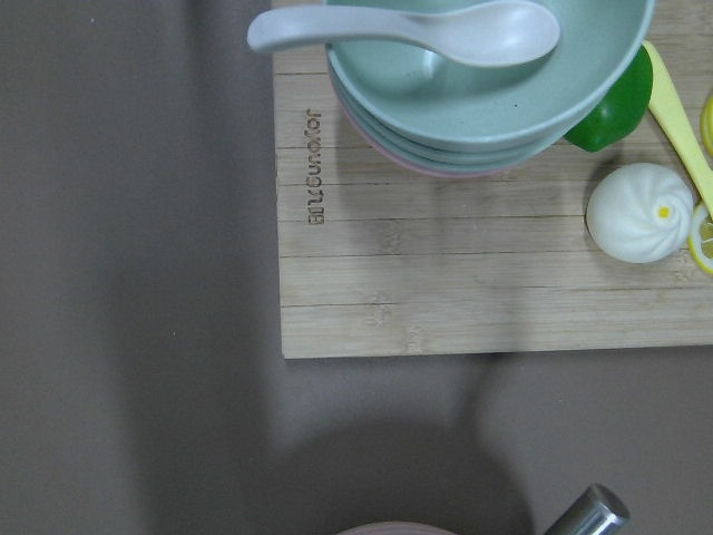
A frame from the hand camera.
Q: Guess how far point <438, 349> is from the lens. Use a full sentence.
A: The depth of point <438, 349> is 32.3 centimetres.
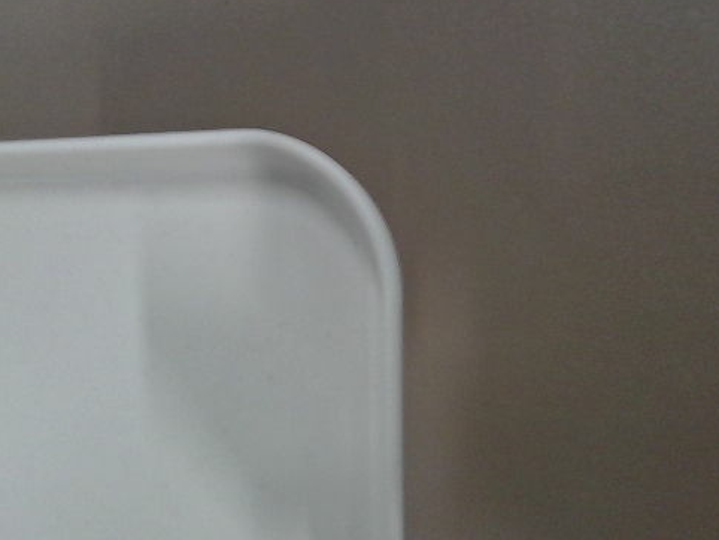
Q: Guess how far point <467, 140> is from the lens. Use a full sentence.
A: The depth of point <467, 140> is 25.0 centimetres.
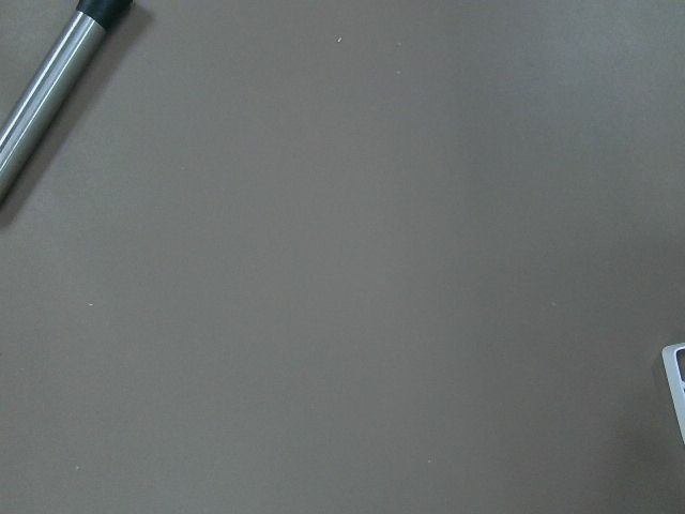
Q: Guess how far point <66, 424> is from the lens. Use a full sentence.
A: The depth of point <66, 424> is 36.0 centimetres.
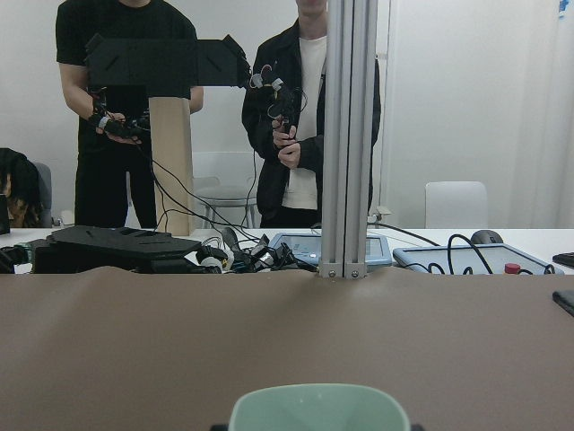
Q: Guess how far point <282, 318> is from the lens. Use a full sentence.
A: The depth of point <282, 318> is 48.6 centimetres.
